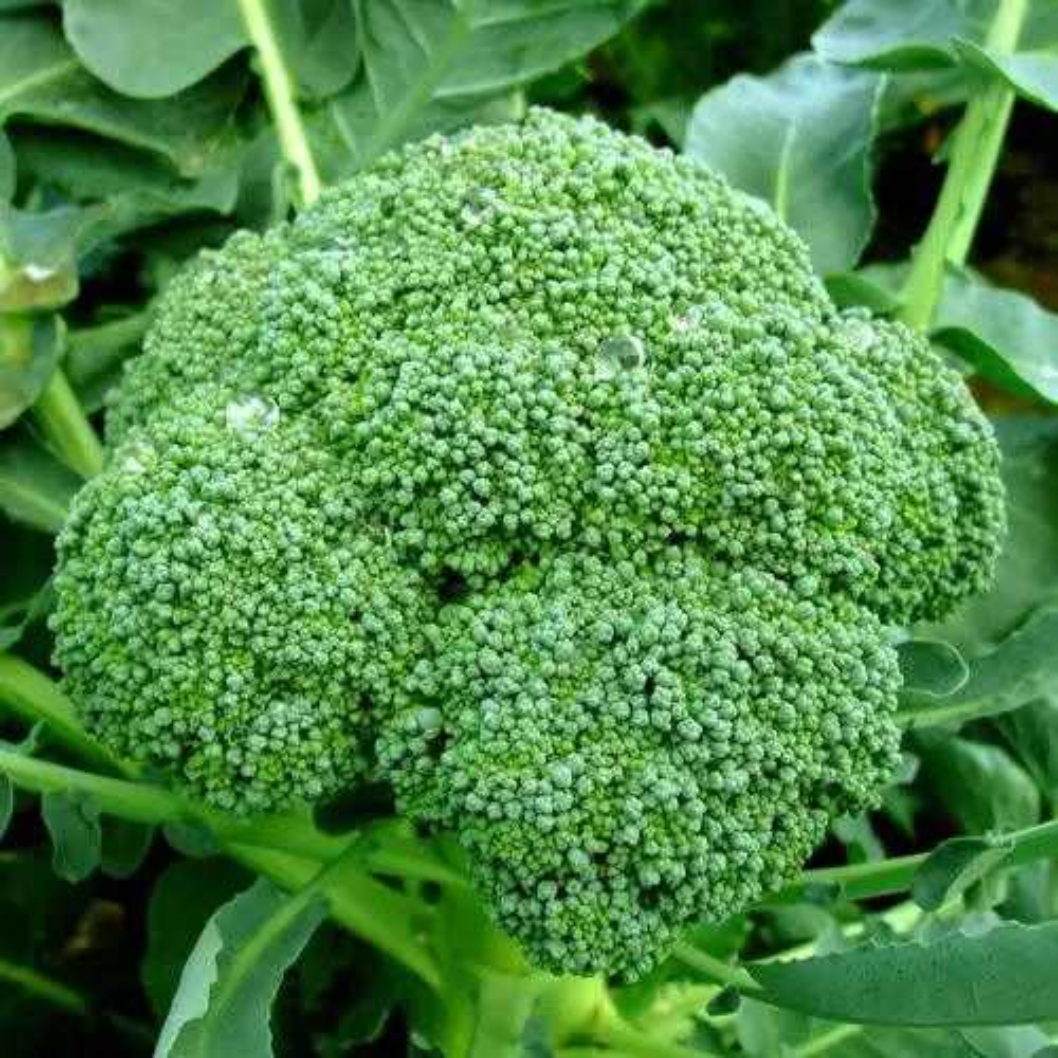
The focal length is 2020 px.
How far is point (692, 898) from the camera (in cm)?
31.4
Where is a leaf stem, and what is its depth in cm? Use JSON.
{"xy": [68, 426], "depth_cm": 37.9}
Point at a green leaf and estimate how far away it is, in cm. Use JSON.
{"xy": [798, 151], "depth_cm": 39.6}
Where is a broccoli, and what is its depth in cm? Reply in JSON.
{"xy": [530, 530], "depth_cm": 32.4}
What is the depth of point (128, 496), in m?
0.327
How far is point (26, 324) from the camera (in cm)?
37.4
